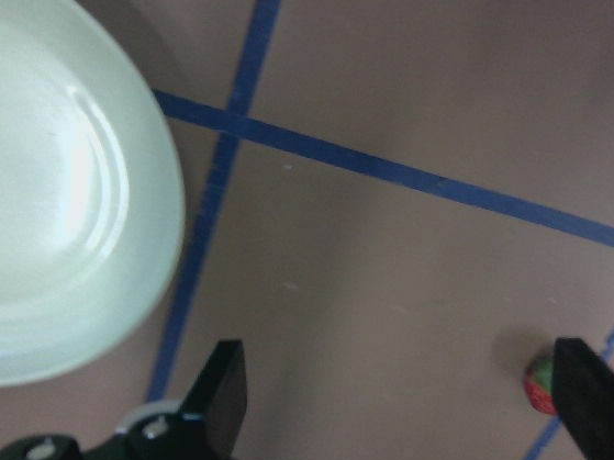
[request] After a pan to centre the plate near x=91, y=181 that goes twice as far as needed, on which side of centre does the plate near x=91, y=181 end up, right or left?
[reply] right
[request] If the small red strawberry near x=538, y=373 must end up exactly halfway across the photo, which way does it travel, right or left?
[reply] left
